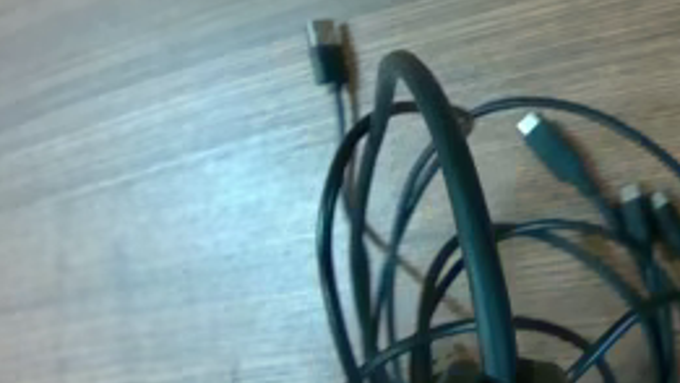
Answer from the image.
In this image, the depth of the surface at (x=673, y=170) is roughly 29.0cm.
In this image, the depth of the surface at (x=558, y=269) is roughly 31.2cm.
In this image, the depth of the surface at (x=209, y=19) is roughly 41.7cm.
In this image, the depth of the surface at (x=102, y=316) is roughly 43.1cm.
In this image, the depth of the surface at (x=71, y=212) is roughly 45.0cm.
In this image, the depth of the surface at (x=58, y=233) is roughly 45.4cm.
